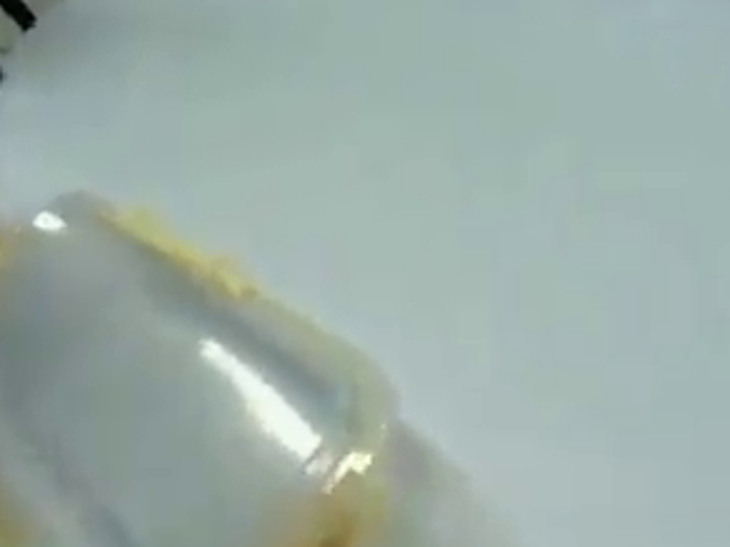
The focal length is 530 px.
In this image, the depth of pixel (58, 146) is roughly 13.6 inches.
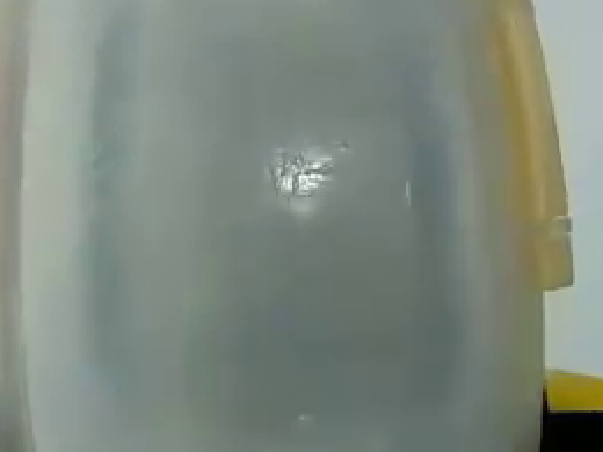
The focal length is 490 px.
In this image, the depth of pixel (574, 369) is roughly 5.8 inches.
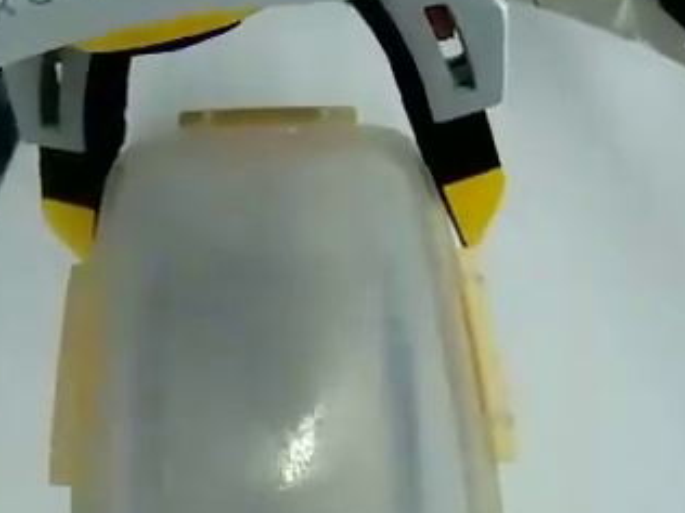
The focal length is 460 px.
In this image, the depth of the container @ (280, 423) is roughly 4.5 inches.
